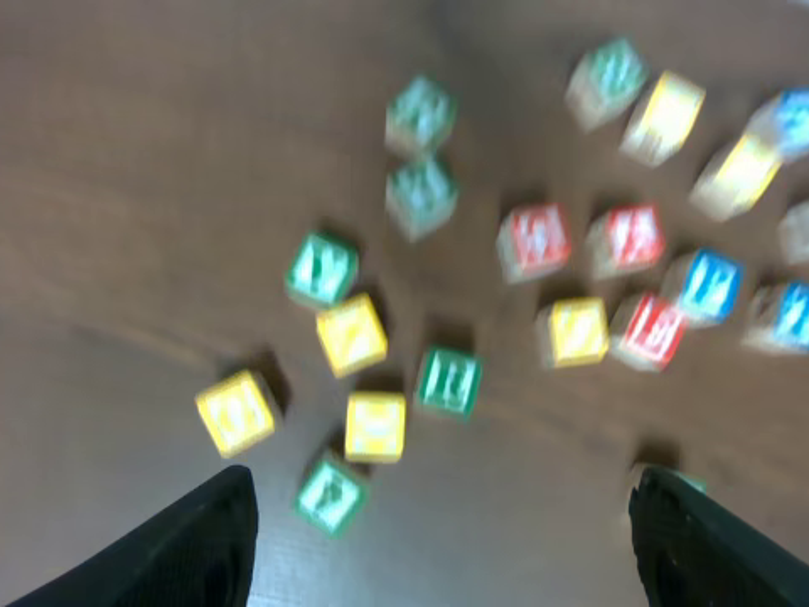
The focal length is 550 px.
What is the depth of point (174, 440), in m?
0.298
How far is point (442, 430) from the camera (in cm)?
31.8
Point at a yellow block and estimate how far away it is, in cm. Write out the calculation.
Pixel: (378, 407)
Endpoints: (373, 460), (377, 393)
Size in the image = √((377 − 373)² + (460 − 393)²) = 67 px
True size ≈ 3.4 cm
Depth = focal length × true size / size in the image = 550 × 3.4 / 67 = 27.9 cm
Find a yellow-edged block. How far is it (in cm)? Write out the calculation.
Pixel: (577, 321)
Endpoints: (575, 299), (582, 362)
Size in the image = √((582 − 575)² + (362 − 299)²) = 63 px
True size ≈ 3.5 cm
Depth = focal length × true size / size in the image = 550 × 3.5 / 63 = 30.6 cm
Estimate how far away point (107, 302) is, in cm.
30.3
